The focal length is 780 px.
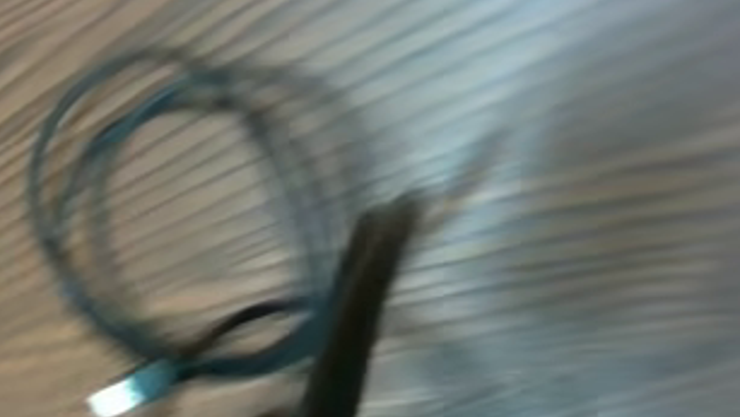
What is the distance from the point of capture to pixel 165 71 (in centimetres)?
30.7

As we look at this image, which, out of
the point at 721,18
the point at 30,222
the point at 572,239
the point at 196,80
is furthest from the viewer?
the point at 30,222

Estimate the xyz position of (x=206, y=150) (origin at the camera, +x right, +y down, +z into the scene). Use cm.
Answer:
(-6.6, -2.3, 30.9)

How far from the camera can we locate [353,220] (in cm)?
30.0

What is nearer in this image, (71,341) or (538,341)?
(538,341)

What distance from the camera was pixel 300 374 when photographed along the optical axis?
0.316 m

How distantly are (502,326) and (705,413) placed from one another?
0.074 m

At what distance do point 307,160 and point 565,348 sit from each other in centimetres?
11.7

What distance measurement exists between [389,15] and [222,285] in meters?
0.124

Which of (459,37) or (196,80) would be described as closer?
(459,37)

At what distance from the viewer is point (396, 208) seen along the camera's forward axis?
29.5 cm

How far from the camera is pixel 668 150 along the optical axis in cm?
27.1

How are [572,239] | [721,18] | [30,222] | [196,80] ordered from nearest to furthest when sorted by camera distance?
[721,18]
[572,239]
[196,80]
[30,222]

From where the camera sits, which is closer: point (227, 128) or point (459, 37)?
point (459, 37)

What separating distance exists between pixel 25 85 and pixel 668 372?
277 millimetres

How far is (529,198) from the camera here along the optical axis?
0.284 m

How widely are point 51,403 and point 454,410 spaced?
187mm

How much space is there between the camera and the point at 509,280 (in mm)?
290

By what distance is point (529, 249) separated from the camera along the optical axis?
0.940ft

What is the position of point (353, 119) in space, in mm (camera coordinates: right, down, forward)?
(-7, -33, 294)

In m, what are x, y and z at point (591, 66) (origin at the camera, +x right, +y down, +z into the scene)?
(0.072, -0.047, 0.273)

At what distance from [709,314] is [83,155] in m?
0.247

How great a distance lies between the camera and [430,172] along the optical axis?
290 millimetres
